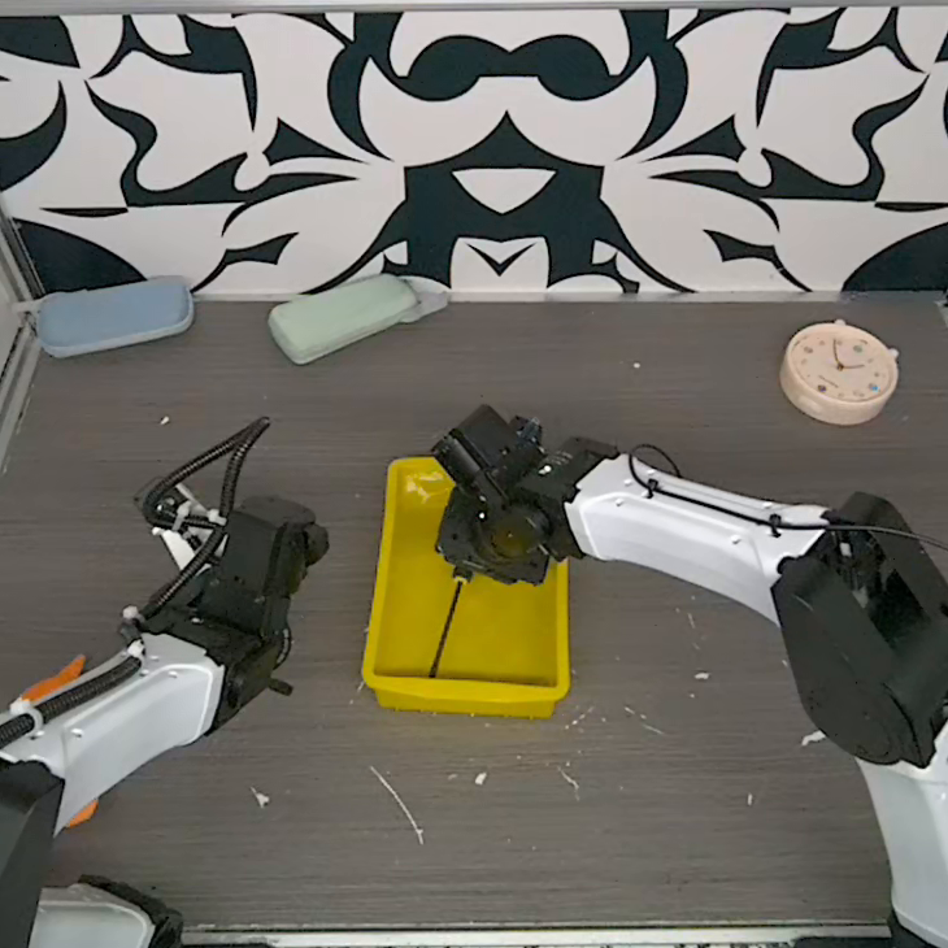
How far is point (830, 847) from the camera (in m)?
0.830
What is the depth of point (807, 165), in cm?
114.3
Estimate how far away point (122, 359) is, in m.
1.188
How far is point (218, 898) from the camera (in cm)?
81.0
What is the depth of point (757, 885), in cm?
81.1
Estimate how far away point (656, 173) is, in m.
1.141
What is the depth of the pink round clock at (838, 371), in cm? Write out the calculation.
Edge pixels: (785, 344), (892, 398)
Physical span ≈ 13.0 cm
Span in the image = √((892 - 785)² + (398 - 344)²) = 120 px
Focal length ≈ 980 px
Depth = focal length · physical span / span in the image = 980 · 13.0 / 120 = 106.2 cm
